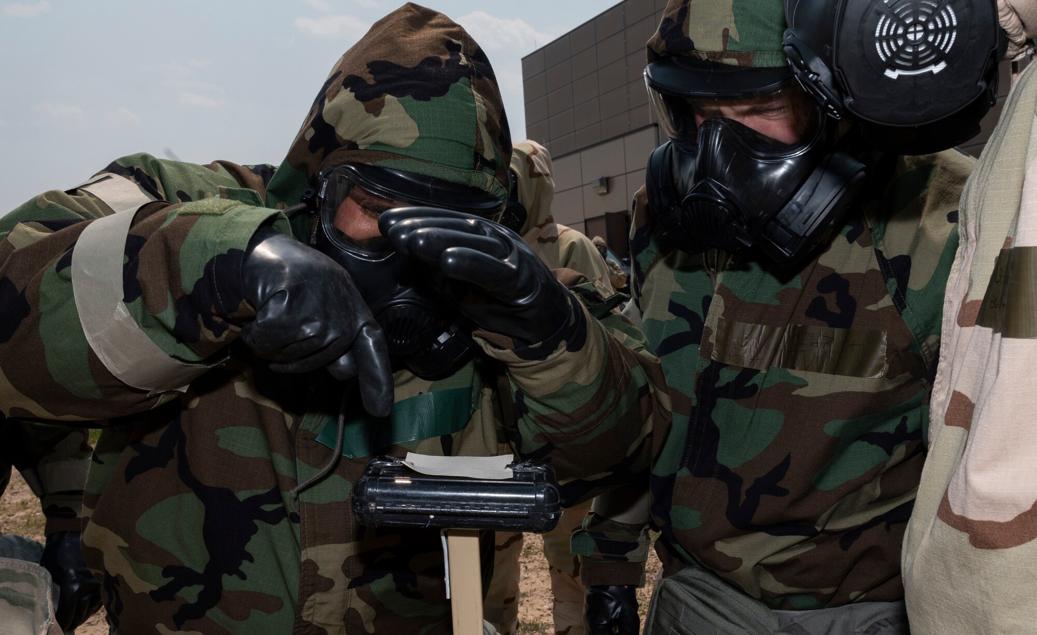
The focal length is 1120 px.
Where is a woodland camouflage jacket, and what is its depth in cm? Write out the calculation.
Pixel: (797, 399)
Opposite edges: (723, 576), (900, 156)
Apparent span = sqrt((900 - 723)^2 + (576 - 156)^2) = 456 px
Real span ≈ 46.5 cm
Distance from the camera = focal length * real span / apparent span = 1120 * 46.5 / 456 = 114.2 cm
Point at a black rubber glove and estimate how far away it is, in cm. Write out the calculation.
Pixel: (312, 318)
Opposite edges: (250, 241), (391, 407)
Apparent span = sqrt((391 - 250)^2 + (407 - 241)^2) = 218 px
Real span ≈ 17.6 cm
Distance from the camera = focal length * real span / apparent span = 1120 * 17.6 / 218 = 90.4 cm
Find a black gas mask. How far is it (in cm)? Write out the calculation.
Pixel: (744, 162)
Opposite edges: (645, 75), (829, 235)
Apparent span = sqrt((829 - 645)^2 + (235 - 75)^2) = 244 px
Real span ≈ 24.7 cm
Distance from the camera = focal length * real span / apparent span = 1120 * 24.7 / 244 = 113.4 cm
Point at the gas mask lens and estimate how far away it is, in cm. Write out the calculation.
Pixel: (750, 112)
Opposite edges: (656, 112), (818, 116)
Apparent span = sqrt((818 - 656)^2 + (116 - 112)^2) = 162 px
Real span ≈ 16.6 cm
Distance from the camera = focal length * real span / apparent span = 1120 * 16.6 / 162 = 114.8 cm
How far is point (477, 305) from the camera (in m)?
1.031
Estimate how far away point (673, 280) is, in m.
1.273
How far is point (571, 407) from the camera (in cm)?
105.9
